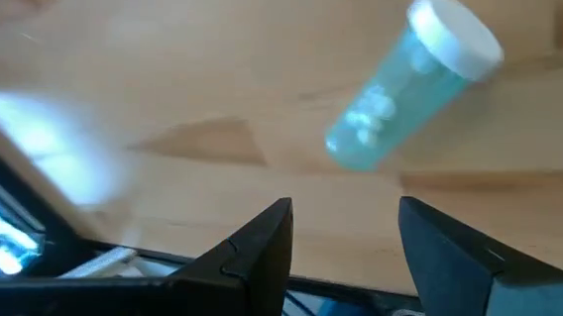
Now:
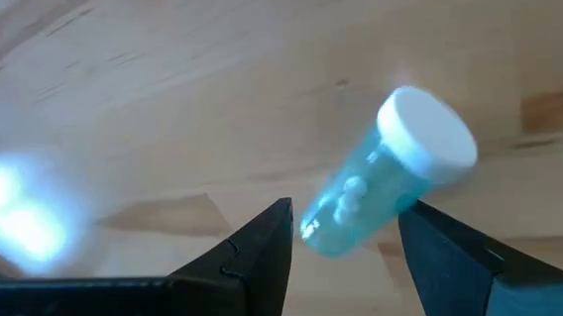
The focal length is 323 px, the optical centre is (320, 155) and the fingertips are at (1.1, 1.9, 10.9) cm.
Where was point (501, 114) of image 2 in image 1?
[534, 27]
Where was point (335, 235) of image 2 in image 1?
[359, 152]
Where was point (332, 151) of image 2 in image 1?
[365, 66]
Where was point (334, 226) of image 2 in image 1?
[358, 145]
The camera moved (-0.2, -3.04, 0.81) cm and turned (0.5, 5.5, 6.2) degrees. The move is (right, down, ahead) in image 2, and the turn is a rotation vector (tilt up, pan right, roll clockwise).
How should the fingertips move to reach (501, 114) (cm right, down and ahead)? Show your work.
In image 1: (534, 27)
Lens distortion: small
With the camera's turn undone = (534, 27) rotated by (-0.5, -5.5, -6.2) degrees = (478, 18)
Shift in y = 18 - 114 = -96 px
Pixels from centre = 18 - 155 = -137 px
Depth = (focal length * move down - pixels from centre * move ahead) / shift = (323 * (-3.04) - (-137) * 0.81) / (-96) = (-981.92 - (-110.97)) / (-96) = -870.95 / (-96) = 9.1 cm
Right of the camera = (x - centre x) * depth / focal length = (501 - 320) * 9.1 / 323 = 5.1 cm
Down from the camera = (y - centre y) * depth / focal length = (114 - 155) * 9.1 / 323 = -1.2 cm
Offset = (right, down, depth) - fingertips = (5.1, -1.2, 9.1) - (1.1, 1.9, 10.9) = (4.0, -3.1, -1.8) cm
Between the fingers? no
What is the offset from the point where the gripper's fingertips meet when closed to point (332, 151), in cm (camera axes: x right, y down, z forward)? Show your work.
In image 1: (365, 66)
Lens distortion: small
With the camera's turn undone = (365, 66) rotated by (-0.5, -5.5, -6.2) degrees = (324, 67)
Shift in y = 67 - 151 = -84 px
Pixels from centre = 67 - 155 = -88 px
Depth = (focal length * move down - pixels from centre * move ahead) / shift = (323 * (-3.04) - (-88) * 0.81) / (-84) = (-981.92 - (-71.28)) / (-84) = -910.64 / (-84) = 10.8 cm
Right of the camera = (x - centre x) * depth / focal length = (332 - 320) * 10.8 / 323 = 0.4 cm
Down from the camera = (y - centre y) * depth / focal length = (151 - 155) * 10.8 / 323 = -0.1 cm
Offset = (right, down, depth) - fingertips = (0.4, -0.1, 10.8) - (1.1, 1.9, 10.9) = (-0.7, -2.0, -0.1) cm
Between the fingers? no
